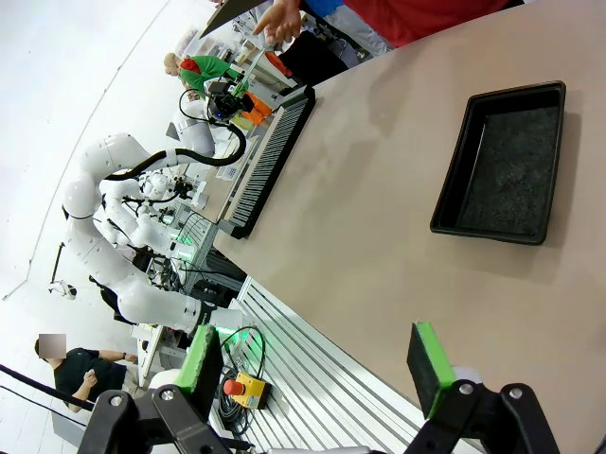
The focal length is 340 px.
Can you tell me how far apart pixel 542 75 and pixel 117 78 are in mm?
5699

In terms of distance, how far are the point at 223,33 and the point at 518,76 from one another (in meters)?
5.636

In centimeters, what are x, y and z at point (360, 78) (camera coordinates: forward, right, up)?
(75.4, 13.5, 37.3)

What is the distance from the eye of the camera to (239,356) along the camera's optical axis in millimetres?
979

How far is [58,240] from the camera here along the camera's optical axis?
445.9 cm

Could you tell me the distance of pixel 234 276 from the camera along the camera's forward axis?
2.124 metres

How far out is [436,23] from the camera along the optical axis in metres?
0.600

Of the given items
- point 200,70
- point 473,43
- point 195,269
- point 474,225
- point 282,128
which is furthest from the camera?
point 200,70

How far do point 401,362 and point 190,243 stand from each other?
2.131 metres

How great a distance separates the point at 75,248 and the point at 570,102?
107.4 cm

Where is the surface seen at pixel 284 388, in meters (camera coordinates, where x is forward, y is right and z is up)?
(0.741, -0.046, -0.361)

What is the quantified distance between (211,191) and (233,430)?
5.805 feet

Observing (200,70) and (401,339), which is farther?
(200,70)

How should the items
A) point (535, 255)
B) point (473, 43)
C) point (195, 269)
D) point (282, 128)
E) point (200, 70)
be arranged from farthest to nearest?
1. point (200, 70)
2. point (195, 269)
3. point (282, 128)
4. point (473, 43)
5. point (535, 255)

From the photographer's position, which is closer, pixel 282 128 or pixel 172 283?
pixel 282 128

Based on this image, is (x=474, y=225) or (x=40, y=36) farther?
(x=40, y=36)

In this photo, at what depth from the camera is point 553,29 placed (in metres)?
0.310

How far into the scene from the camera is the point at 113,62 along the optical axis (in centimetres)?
434.4

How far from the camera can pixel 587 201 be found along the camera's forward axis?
0.764ft

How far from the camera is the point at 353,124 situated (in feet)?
2.234

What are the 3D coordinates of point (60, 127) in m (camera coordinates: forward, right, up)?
(4.163, -3.806, 1.669)

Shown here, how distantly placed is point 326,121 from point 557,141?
0.612 meters

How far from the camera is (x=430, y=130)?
466 mm
